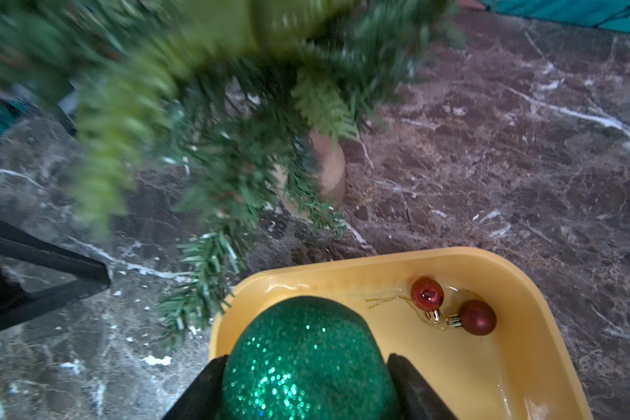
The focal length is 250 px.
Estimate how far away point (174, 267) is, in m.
0.301
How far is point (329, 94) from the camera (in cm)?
9.4
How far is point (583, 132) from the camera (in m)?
0.281
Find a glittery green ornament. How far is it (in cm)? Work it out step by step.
Location: (310, 378)
Edges: (224, 371), (388, 371)
Apparent span = 388 - 224 = 164 px
True span ≈ 4.7 cm
Depth = focal length × true span / apparent span = 250 × 4.7 / 164 = 7.2 cm
